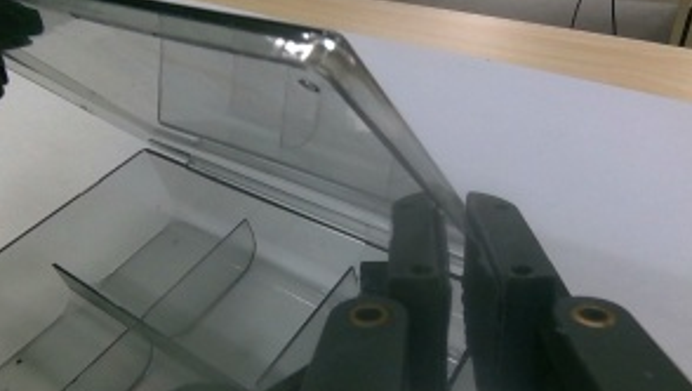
Operator: Work out how far the spot at 655,213 is from the camera's viewpoint. Tell me briefly.
Robot: The spot at 655,213 sits about 0.222 m away.
Operator: Could you estimate how far the spot at 415,36 is from the camera? Tell me briefly.
Robot: Roughly 0.426 m.
Operator: Need to know the nearer one: the spot at 610,60 or the spot at 629,111. Tell me briefly.
Robot: The spot at 629,111.
Operator: Estimate how far from the lens the spot at 596,184 is. Tell me briefly.
Robot: Looks like 0.242 m.
Operator: I want to know how far the spot at 389,349 is from the camera. Tell me briefly.
Robot: It's 0.060 m away.
Operator: Please compute the straight-line distance between the spot at 415,36 and the spot at 629,111. Tell me briefly.
Robot: Around 0.200 m, point to point.
Operator: How much is the distance from the spot at 610,60 to the spot at 596,184? Tell me briefly.
Robot: Around 0.164 m, point to point.
Operator: How far is the spot at 655,213 to the spot at 389,349? Tell me briefly.
Robot: I get 0.213 m.
